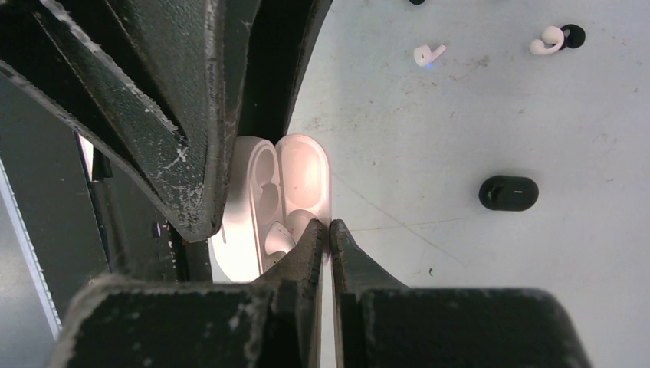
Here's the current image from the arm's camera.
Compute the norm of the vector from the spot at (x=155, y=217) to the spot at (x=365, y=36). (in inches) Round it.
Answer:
10 inches
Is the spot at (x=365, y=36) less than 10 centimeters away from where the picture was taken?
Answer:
No
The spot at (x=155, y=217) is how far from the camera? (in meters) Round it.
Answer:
0.31 meters
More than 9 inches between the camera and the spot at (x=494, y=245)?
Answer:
Yes
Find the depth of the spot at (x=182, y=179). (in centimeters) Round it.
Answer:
9 centimeters
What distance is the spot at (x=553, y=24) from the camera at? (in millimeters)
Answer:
309 millimeters
